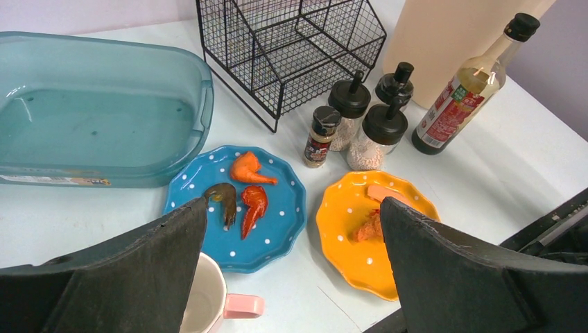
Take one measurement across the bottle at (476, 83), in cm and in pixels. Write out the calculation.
Real size ≈ 6.1 cm
Edge pixels: (459, 68), (490, 97)
Apparent size = √((490 − 459)² + (97 − 68)²) = 42 px
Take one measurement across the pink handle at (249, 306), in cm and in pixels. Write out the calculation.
Real size ≈ 3.7 cm
Edge pixels: (225, 306), (263, 306)
Apparent size = 263 − 225 = 38 px
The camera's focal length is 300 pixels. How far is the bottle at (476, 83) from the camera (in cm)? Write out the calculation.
Depth = focal length × real size ÷ apparent size = 300 × 6.1 ÷ 42 = 43.6 cm
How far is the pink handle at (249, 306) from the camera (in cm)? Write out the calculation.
Depth = focal length × real size ÷ apparent size = 300 × 3.7 ÷ 38 = 29.2 cm
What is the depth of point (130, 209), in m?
0.416
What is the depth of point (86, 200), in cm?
41.4
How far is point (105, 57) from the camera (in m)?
0.488
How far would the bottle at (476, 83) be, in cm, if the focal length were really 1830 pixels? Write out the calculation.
Depth = focal length × real size ÷ apparent size = 1830 × 6.1 ÷ 42 = 265.8 cm
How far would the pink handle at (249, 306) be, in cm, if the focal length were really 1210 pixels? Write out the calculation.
Depth = focal length × real size ÷ apparent size = 1210 × 3.7 ÷ 38 = 117.8 cm
